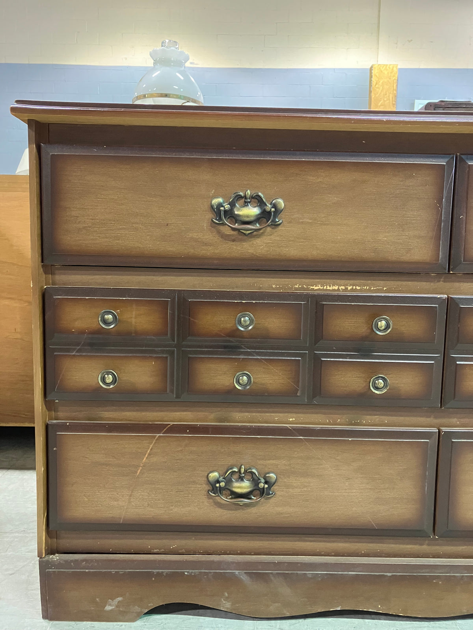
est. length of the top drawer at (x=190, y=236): 60.9 centimetres.
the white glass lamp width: 14.3 centimetres.
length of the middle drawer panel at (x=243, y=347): 60.4 centimetres.
